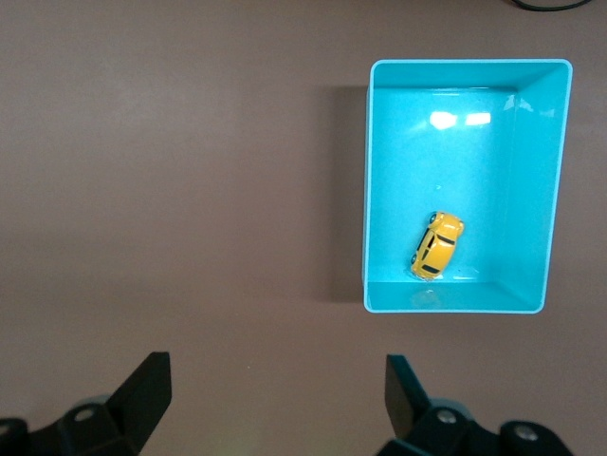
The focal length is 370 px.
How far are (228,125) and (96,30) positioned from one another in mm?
234

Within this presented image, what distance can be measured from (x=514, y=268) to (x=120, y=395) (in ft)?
1.854

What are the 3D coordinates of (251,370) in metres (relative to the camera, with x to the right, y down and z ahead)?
(-0.092, 0.239, 0.620)

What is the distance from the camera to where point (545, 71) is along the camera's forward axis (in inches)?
18.03

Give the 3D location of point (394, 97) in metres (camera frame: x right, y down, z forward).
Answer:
(0.130, -0.194, 0.538)

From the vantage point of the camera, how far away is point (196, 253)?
0.587m

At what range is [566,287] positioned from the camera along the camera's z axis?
22.86 inches

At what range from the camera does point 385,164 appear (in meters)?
0.556

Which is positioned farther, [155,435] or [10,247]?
[155,435]

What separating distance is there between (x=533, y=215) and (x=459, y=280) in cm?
15.0

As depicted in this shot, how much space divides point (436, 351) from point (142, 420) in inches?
22.43

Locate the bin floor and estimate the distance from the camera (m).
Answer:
[446, 161], 0.553 m

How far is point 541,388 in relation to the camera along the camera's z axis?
2.006 ft

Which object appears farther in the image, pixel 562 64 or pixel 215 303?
pixel 215 303

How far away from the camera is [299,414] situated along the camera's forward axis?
0.632 m

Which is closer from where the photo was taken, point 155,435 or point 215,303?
point 215,303

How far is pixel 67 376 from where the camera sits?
2.073 ft

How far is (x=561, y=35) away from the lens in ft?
1.697
